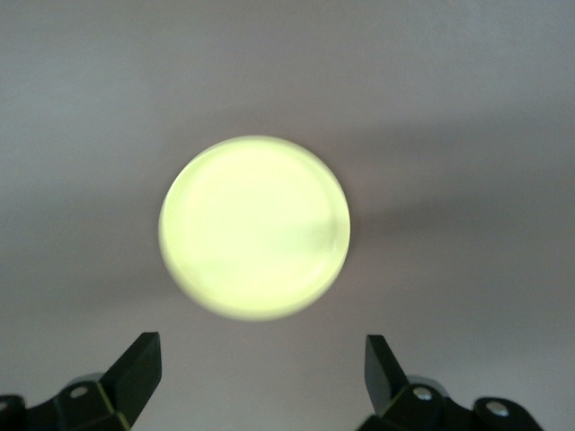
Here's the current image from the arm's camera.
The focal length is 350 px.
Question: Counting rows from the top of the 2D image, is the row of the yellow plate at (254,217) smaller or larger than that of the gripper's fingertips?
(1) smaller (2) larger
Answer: (1)

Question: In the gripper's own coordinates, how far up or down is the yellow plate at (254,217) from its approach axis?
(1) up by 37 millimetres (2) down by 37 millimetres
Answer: (1)

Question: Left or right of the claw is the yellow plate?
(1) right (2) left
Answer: (2)

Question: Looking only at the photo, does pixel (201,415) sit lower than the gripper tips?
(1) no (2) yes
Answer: (2)

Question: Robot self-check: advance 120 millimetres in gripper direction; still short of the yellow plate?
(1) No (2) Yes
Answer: (2)

